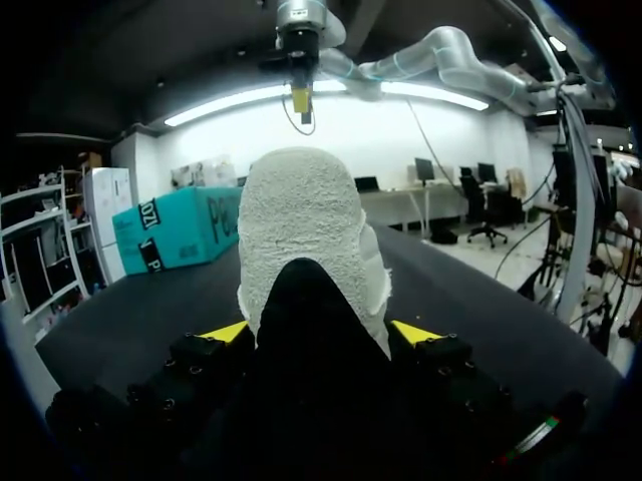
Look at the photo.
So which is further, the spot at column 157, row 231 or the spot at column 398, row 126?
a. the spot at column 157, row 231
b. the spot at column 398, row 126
b. the spot at column 398, row 126
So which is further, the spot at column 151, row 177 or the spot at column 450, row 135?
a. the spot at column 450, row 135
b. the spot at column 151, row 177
a. the spot at column 450, row 135
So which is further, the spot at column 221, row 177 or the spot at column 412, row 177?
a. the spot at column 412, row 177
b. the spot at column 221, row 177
a. the spot at column 412, row 177
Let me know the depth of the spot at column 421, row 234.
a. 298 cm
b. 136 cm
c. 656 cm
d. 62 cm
a. 298 cm
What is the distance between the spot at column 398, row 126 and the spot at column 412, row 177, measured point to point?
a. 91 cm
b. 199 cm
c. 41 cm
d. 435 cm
a. 91 cm
